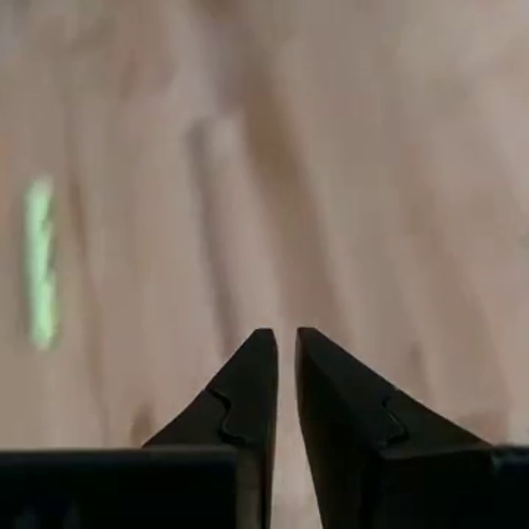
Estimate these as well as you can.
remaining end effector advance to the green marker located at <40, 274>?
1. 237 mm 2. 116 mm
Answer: 1
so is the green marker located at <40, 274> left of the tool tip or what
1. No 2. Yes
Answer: 2
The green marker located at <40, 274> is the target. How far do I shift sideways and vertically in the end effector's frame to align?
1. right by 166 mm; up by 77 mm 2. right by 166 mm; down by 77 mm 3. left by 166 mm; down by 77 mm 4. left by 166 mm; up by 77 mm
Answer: 3
